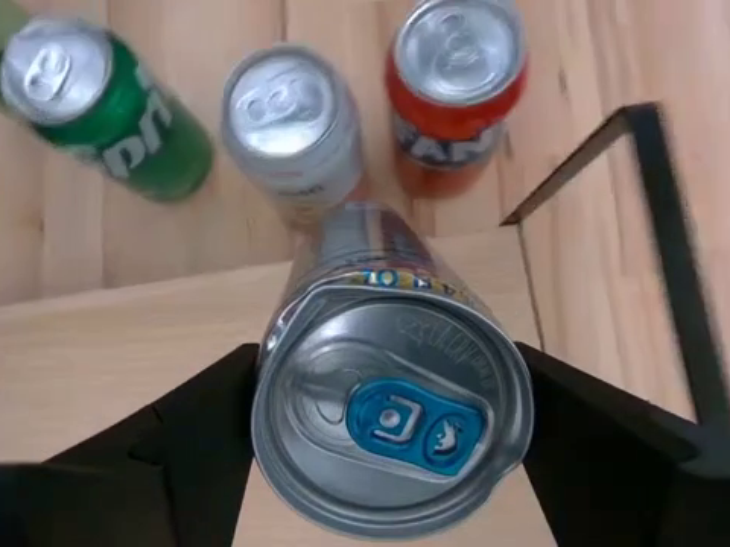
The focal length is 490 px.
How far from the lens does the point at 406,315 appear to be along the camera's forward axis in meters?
0.093

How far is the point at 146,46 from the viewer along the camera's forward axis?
361mm

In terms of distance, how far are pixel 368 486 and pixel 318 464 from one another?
0.011 meters

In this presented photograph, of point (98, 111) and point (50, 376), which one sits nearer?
point (98, 111)

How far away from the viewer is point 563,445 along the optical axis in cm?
8.3

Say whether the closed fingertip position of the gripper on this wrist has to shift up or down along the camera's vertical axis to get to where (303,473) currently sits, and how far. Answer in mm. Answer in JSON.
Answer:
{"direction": "down", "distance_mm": 19}

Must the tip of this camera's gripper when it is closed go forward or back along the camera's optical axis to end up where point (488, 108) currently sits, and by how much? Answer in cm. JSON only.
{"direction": "forward", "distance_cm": 10.6}

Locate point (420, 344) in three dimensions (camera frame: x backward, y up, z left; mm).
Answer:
(-93, -13, -10)

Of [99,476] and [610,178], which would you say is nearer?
[99,476]

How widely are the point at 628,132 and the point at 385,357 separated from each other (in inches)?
4.20

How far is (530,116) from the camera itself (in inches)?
13.12

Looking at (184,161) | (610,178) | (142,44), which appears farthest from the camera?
(142,44)

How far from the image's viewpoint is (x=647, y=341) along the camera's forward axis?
0.307 meters

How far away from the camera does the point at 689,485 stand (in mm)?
57

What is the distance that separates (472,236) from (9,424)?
0.295m

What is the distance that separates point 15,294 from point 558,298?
370 mm

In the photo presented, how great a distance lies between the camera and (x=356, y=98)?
34.3 cm

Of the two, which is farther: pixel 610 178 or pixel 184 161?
pixel 610 178

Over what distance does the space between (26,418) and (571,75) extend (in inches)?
16.08

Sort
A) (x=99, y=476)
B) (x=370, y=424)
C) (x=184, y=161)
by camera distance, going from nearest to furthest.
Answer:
(x=99, y=476) → (x=370, y=424) → (x=184, y=161)

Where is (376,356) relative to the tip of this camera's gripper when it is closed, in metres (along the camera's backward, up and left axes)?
(0.017, 0.004, 0.003)

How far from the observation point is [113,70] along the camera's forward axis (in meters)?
0.225

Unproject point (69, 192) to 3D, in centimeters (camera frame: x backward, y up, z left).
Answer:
(-34.6, 5.9, 21.5)

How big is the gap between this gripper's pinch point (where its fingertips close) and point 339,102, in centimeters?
14.6

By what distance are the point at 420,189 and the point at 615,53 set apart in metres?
0.165

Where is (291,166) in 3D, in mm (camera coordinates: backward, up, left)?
(-218, 48, 33)

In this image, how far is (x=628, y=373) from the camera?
1.000ft
